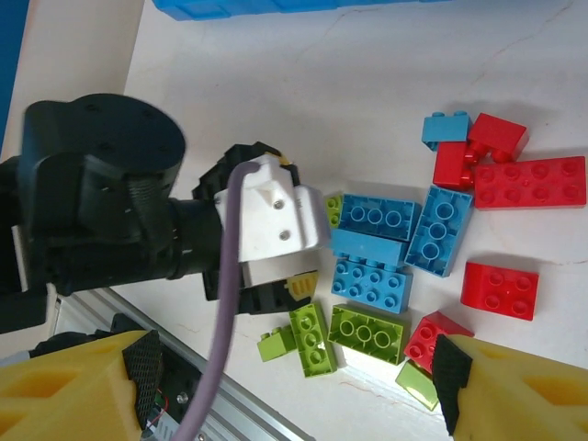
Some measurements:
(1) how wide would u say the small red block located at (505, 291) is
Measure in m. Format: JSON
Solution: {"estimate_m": 0.030}
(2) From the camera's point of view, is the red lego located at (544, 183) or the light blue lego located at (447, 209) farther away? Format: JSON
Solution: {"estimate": "light blue lego"}
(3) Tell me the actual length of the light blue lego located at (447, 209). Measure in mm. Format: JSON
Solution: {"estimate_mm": 63}
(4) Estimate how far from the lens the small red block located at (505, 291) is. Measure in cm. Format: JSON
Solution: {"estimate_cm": 24.3}
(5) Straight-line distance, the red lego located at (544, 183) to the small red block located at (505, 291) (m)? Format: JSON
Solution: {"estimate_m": 0.076}
